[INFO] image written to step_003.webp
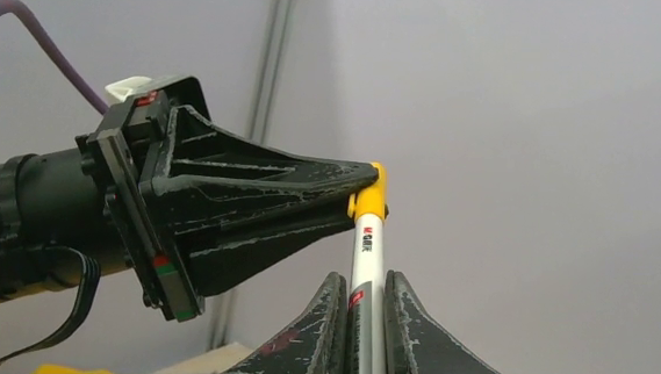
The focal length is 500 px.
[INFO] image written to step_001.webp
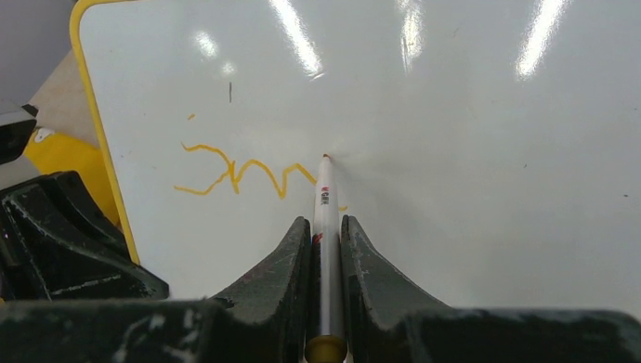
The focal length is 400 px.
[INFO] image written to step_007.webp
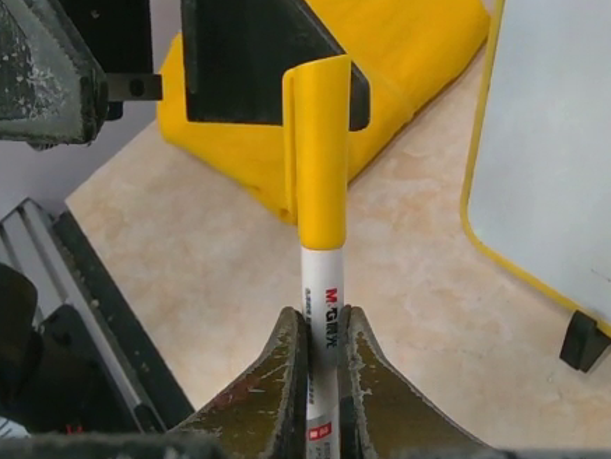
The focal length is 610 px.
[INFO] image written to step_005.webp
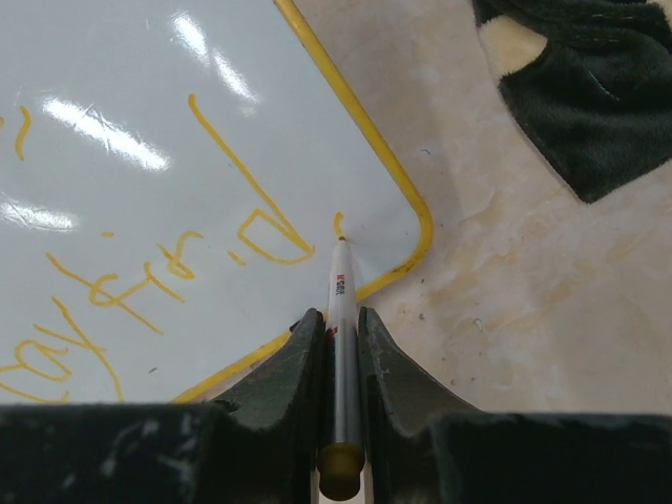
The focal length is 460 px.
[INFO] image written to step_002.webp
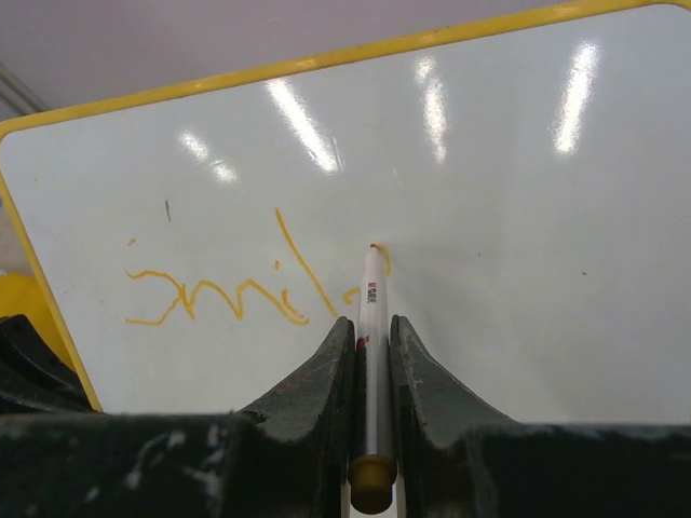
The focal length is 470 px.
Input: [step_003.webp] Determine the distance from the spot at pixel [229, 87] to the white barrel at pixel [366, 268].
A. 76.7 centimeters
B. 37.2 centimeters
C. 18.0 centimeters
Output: A
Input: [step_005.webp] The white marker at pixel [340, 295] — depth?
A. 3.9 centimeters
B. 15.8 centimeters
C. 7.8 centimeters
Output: B
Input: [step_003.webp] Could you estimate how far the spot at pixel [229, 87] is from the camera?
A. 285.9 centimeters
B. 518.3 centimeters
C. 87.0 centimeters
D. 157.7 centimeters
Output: C
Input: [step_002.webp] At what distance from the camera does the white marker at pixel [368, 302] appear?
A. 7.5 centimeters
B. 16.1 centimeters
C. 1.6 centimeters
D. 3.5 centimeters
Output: B
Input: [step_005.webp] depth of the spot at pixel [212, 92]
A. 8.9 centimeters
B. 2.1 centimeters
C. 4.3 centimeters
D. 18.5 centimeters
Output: D
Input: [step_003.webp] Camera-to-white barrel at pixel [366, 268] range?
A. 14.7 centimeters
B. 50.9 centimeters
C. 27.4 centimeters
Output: A
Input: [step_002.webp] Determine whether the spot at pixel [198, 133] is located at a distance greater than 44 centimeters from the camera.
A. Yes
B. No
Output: B
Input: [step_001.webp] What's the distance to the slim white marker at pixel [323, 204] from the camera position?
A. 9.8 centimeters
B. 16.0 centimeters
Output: B
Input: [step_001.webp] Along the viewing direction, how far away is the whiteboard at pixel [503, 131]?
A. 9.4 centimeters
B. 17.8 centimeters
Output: B
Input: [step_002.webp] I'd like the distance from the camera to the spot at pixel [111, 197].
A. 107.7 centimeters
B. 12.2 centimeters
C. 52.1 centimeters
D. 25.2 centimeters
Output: D
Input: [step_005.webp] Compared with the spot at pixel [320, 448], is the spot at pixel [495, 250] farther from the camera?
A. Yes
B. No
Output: A
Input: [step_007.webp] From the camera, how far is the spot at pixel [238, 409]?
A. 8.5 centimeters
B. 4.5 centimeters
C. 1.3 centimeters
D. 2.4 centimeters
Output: A
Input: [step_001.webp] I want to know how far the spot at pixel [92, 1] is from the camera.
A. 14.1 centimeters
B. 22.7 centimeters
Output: B
